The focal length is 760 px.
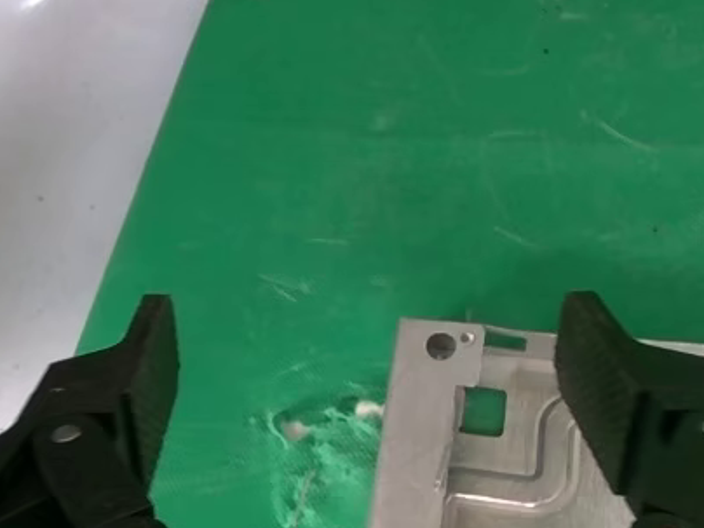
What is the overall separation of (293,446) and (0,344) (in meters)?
0.273

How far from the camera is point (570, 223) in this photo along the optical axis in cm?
25.1

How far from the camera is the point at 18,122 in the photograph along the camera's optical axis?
1.664 feet

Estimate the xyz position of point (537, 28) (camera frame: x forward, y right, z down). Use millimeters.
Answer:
(292, 70, -89)

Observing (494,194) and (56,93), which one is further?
(56,93)

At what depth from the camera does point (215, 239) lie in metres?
0.273

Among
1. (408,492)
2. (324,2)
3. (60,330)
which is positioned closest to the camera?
(408,492)

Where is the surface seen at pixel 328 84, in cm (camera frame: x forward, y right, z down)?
(29.7, -1.0, -7.0)

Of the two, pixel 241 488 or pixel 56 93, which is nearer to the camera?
pixel 241 488

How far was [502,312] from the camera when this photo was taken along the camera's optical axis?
0.788ft

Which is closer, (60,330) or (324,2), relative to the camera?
(324,2)

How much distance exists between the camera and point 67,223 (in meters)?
0.462

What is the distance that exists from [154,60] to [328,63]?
0.250 metres

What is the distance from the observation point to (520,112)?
275 millimetres

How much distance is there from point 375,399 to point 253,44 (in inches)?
6.39

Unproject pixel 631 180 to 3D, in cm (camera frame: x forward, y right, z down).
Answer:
(25.4, 9.1, -2.7)

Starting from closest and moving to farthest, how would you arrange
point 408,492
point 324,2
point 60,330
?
point 408,492, point 324,2, point 60,330

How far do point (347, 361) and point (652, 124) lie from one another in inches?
5.17

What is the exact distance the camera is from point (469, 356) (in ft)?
0.747

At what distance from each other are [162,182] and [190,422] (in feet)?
0.320

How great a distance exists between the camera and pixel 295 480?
22.7 centimetres

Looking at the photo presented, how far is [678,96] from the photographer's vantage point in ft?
0.875

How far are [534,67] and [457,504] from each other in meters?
0.161
